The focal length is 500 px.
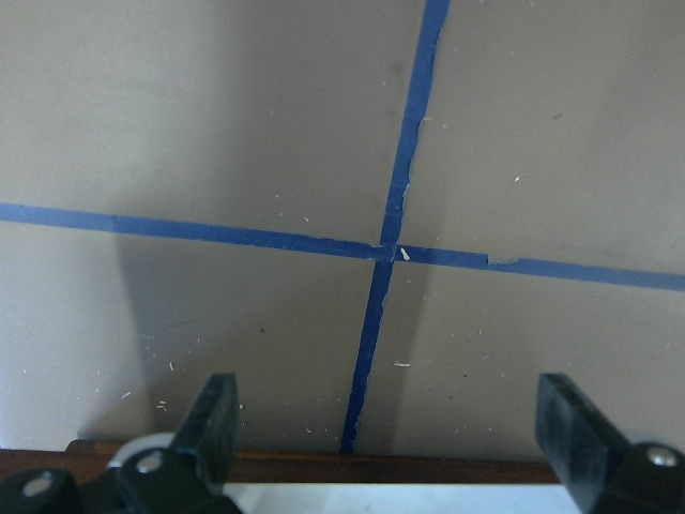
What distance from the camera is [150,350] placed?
0.975 ft

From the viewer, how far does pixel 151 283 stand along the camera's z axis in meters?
0.274

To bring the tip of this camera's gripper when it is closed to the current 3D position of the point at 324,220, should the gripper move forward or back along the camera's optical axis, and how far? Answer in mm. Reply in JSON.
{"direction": "forward", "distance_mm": 97}

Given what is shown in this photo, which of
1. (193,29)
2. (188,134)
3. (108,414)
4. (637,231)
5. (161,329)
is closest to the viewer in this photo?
(193,29)

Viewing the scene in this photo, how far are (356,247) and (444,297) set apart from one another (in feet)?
0.193

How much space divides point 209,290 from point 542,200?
0.599 ft

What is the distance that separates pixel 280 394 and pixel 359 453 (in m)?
0.075

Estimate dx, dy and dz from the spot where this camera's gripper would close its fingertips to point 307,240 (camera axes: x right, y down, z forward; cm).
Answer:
(-3.4, -4.7, 10.2)

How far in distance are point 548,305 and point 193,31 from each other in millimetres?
229

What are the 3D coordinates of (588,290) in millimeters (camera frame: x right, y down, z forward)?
(132, 20, 279)

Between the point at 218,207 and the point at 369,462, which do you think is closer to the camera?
the point at 218,207

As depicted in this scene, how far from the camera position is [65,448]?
337 millimetres

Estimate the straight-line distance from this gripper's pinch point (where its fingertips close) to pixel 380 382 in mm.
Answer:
159

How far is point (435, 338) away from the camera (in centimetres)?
29.6

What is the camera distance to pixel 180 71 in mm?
220

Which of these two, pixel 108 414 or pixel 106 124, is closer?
pixel 106 124

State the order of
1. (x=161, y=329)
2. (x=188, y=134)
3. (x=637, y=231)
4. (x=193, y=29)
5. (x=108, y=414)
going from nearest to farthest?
(x=193, y=29) → (x=188, y=134) → (x=637, y=231) → (x=161, y=329) → (x=108, y=414)

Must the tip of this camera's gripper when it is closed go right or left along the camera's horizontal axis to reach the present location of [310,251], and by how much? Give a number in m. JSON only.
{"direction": "left", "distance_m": 0.033}

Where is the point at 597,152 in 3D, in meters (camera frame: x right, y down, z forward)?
(0.118, -0.050, 0.240)

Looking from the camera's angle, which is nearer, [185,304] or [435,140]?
[435,140]

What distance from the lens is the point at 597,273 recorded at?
0.900 ft

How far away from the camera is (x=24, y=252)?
264 millimetres

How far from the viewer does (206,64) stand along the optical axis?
21.8 cm

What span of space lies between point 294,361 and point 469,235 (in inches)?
5.05

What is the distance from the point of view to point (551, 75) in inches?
8.75

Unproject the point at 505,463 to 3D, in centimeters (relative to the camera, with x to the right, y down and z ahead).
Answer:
(10.7, 14.4, 34.7)

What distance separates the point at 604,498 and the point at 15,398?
35.1 cm
